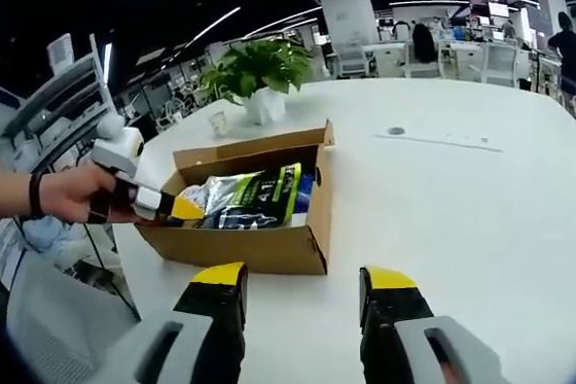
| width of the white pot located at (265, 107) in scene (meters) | 0.140 |
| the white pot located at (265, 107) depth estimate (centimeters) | 71.3 |
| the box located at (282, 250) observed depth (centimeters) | 20.6 |
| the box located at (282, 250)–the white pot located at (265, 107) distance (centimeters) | 59.0 |
